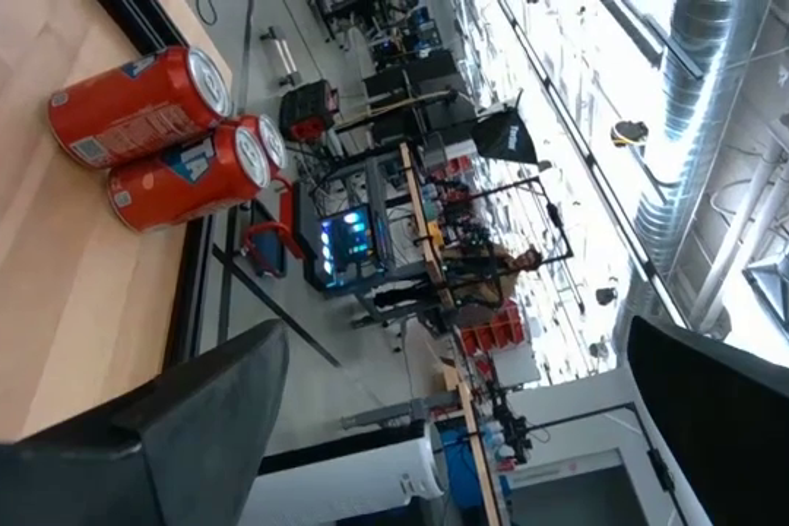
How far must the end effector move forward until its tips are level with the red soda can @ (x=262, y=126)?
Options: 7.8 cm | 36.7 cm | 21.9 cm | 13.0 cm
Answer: 36.7 cm
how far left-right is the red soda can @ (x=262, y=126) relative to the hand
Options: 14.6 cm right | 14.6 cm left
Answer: 14.6 cm left
